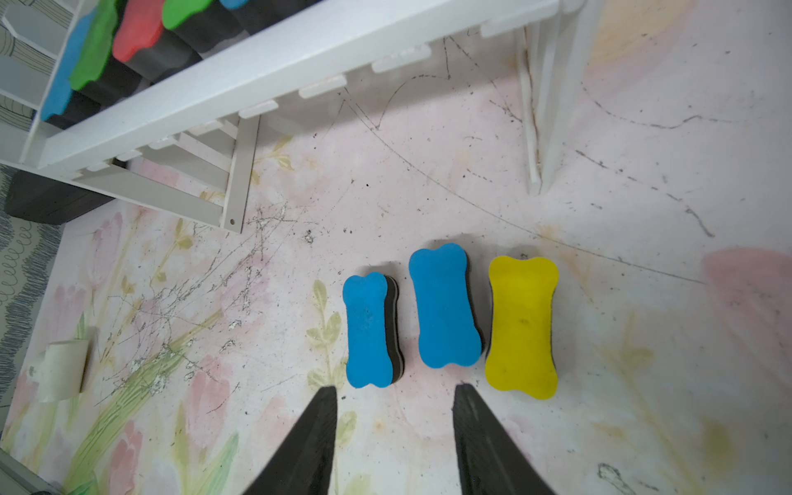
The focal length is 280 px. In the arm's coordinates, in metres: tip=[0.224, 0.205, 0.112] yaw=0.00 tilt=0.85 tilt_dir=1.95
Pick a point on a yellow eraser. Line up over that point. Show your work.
Yellow eraser: pixel (521, 368)
Spot straight below the gripper: (453, 371)
Gap right in the picture ≈ 0.041 m
Gap up in the picture ≈ 0.004 m
Picture right, in the arm's axes = (cos(yaw), sin(yaw)) = (cos(0.00), sin(0.00)) = (1.000, 0.000)
Picture up, in the arm's axes = (-sin(yaw), cos(yaw)) = (0.000, 1.000)
Move = gap right * picture right + gap up * picture up = 0.041 * (1.000, 0.000) + 0.004 * (0.000, 1.000) = (0.041, 0.004) m
Goal = tip + move = (0.224, 0.205) + (0.041, 0.004) = (0.265, 0.209) m
Distance to move = sqrt(0.041^2 + 0.004^2) = 0.041 m
Lined up to begin with (within 0.02 m)? 0.041 >= 0.02, so no
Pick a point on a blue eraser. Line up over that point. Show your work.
Blue eraser: pixel (449, 341)
Spot straight below the gripper: (453, 371)
Gap right in the picture ≈ 0.003 m
Gap up in the picture ≈ 0.017 m
Picture right, in the arm's axes = (cos(yaw), sin(yaw)) = (cos(0.00), sin(0.00)) = (1.000, 0.000)
Picture up, in the arm's axes = (-sin(yaw), cos(yaw)) = (0.000, 1.000)
Move = gap right * picture right + gap up * picture up = 0.003 * (1.000, 0.000) + 0.017 * (0.000, 1.000) = (0.003, 0.017) m
Goal = tip + move = (0.224, 0.205) + (0.003, 0.017) = (0.227, 0.222) m
Distance to move = sqrt(0.003^2 + 0.017^2) = 0.017 m
Lined up to begin with (within 0.02 m)? 0.017 < 0.02, so yes
